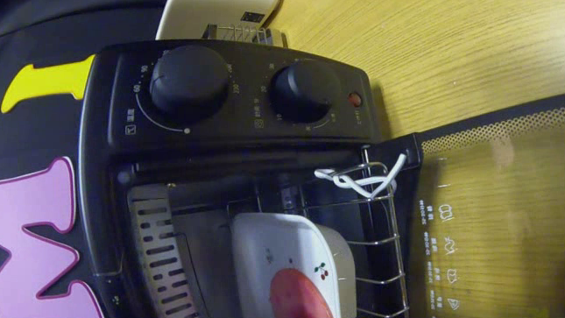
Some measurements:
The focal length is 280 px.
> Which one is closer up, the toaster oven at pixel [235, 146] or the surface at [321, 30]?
toaster oven at pixel [235, 146]
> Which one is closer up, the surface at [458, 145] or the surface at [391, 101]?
surface at [458, 145]
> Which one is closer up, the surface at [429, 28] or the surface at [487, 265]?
surface at [487, 265]
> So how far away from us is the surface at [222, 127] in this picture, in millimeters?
129
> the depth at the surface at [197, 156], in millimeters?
126
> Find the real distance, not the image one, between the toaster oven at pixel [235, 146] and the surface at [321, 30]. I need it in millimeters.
201
